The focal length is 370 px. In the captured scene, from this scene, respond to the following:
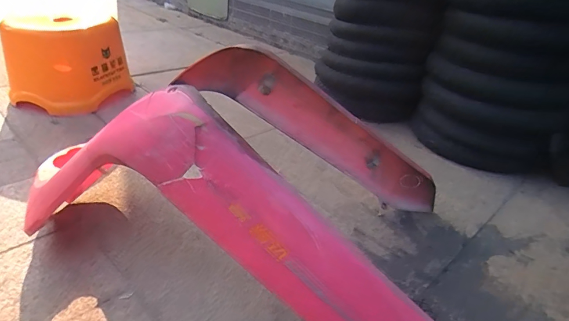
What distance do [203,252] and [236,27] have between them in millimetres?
1463

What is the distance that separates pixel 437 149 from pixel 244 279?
0.70 m

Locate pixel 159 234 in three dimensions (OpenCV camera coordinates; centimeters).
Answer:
(-22.6, 13.4, 67.9)

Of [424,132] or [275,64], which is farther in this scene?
[424,132]

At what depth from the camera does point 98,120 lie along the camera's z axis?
1.02 m

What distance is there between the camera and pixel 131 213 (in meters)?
0.73

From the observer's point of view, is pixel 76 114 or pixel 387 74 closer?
pixel 76 114

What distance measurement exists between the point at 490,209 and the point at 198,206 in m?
0.72

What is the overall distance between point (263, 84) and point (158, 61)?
929mm

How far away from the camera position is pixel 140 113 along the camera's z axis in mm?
418

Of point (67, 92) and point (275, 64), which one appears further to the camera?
point (67, 92)

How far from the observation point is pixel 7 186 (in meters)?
0.74

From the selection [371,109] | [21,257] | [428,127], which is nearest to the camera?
[21,257]

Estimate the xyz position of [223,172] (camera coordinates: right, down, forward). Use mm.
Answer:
(-64, 13, 396)

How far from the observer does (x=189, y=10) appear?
2.04 meters

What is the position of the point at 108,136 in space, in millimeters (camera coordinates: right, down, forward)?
(-206, -27, 437)

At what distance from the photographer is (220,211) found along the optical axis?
0.41m

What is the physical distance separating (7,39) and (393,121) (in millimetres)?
1075

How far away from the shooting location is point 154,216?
0.73 metres

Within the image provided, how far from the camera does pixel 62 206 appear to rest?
0.72m

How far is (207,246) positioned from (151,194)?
0.655 feet

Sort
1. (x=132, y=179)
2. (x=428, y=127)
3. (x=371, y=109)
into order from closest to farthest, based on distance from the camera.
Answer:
(x=132, y=179) → (x=428, y=127) → (x=371, y=109)

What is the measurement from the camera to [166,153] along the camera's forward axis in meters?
0.41
